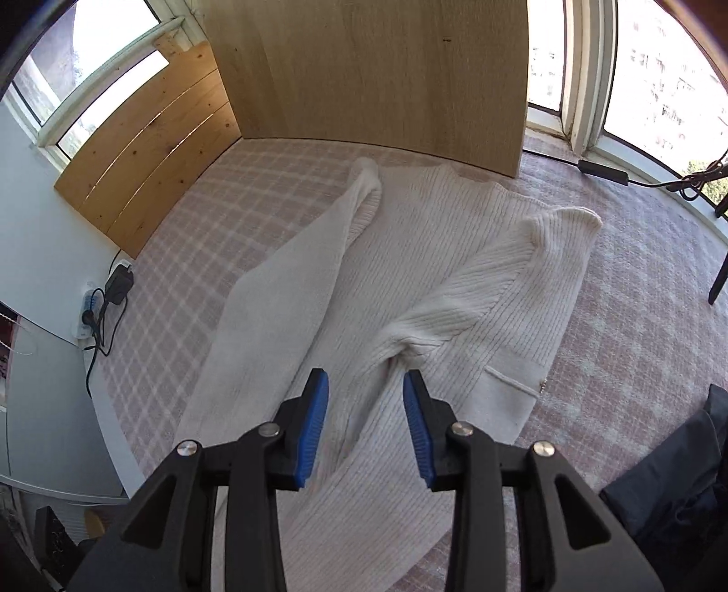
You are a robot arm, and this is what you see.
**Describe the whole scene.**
A pale ribbed garment is spread out on a checked cloth surface, with a two-fingered gripper reaching over it. Wooden boards stand along the far edge, with bright windows behind them. Black cables lie near the left and right sides, and a dark cloth item sits at the lower right.

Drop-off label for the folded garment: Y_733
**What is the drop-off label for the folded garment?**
The drop-off label for the folded garment is Y_733.

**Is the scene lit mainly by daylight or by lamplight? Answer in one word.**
Daylight

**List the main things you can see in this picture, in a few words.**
Pale garment, checked cloth, wooden boards, windows, cables, gripper fingers

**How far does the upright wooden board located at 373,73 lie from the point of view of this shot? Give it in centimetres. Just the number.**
24.5

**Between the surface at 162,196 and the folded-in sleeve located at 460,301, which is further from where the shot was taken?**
surface at 162,196

